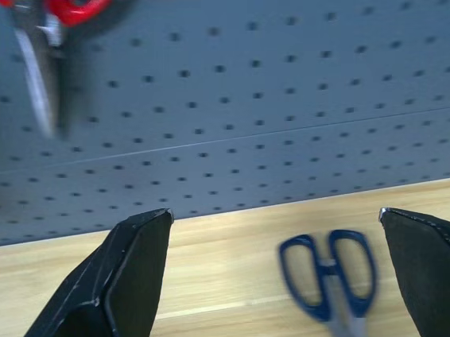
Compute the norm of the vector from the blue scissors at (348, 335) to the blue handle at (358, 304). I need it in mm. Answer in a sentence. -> In the real scene, the blue scissors at (348, 335) and the blue handle at (358, 304) are separated by 27 mm, point to point.
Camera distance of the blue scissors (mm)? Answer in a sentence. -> The estimated depth of the blue scissors from the camera is 231 mm.
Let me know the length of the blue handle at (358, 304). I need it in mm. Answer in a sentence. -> The estimate for the length of the blue handle at (358, 304) is 70 mm.
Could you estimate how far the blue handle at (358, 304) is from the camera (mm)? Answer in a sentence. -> In camera coordinates, the blue handle at (358, 304) has a depth of 246 mm.
